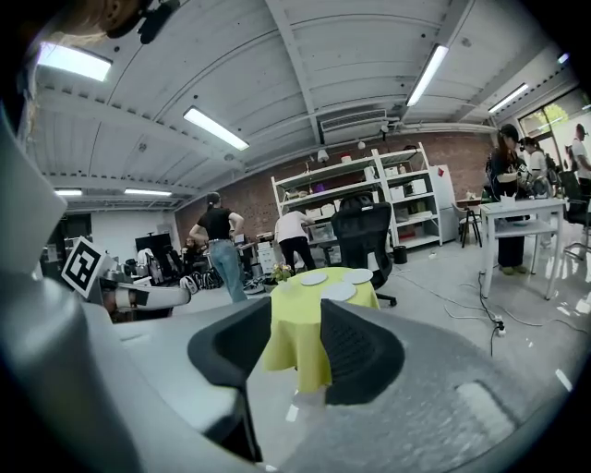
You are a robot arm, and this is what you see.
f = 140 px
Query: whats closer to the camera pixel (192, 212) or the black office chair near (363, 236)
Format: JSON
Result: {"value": "black office chair near (363, 236)"}
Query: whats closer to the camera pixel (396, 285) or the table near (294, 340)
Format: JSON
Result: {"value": "table near (294, 340)"}
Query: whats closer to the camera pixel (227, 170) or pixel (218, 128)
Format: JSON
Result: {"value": "pixel (218, 128)"}
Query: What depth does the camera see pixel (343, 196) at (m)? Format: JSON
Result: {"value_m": 2.82}
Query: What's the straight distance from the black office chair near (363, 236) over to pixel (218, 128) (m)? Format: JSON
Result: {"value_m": 2.25}
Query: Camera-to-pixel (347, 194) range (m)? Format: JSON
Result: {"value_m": 2.80}
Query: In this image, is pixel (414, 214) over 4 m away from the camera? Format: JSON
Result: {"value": false}
